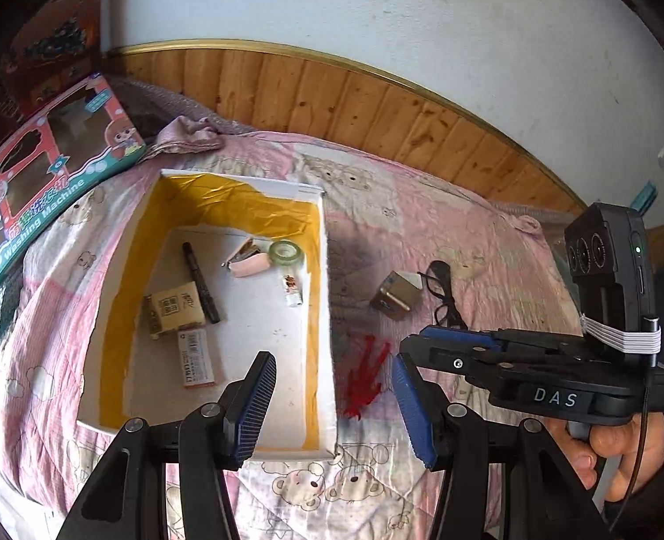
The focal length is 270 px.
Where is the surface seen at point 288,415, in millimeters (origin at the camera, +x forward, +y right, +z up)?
(290, -53, -174)

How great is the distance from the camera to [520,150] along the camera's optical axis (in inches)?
22.34

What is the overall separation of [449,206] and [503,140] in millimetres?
251

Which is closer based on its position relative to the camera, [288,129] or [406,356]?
[406,356]

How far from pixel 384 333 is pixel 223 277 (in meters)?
0.250

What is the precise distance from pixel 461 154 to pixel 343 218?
40.2 cm

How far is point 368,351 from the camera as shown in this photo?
1.187 feet

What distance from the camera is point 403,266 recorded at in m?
0.480

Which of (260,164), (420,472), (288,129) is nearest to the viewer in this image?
(420,472)

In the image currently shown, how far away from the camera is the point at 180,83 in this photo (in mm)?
449

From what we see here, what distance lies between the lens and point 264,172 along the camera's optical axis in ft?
1.689

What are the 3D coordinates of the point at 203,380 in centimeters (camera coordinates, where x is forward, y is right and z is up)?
(26.8, -14.9, -12.5)

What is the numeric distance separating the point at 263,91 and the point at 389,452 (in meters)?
0.715

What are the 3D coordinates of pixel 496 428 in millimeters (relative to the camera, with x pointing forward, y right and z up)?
(65, 54, -50)

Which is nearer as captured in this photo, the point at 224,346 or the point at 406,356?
the point at 406,356

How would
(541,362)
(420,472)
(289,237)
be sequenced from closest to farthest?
(541,362)
(420,472)
(289,237)

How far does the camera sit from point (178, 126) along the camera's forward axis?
453 mm

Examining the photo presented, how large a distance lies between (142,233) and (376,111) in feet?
1.761

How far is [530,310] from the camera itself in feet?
1.773

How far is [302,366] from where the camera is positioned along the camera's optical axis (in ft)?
1.083

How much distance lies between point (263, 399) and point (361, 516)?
0.285 metres

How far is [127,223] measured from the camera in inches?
9.16
